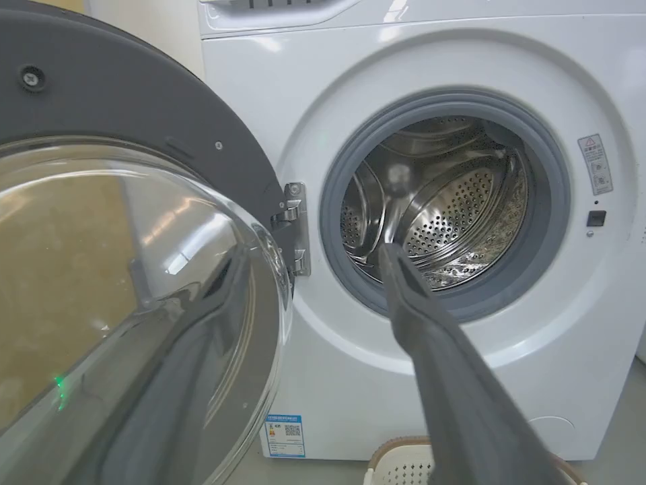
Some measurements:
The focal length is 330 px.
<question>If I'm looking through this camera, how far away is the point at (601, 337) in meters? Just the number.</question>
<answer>0.479</answer>
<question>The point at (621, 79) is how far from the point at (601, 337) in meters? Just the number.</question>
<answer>0.358</answer>
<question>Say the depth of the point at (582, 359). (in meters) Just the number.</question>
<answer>0.496</answer>
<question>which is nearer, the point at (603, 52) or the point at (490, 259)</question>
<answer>point at (603, 52)</answer>
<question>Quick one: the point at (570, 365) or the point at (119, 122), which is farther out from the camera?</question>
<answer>point at (570, 365)</answer>
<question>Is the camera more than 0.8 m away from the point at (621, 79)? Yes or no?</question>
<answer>no</answer>
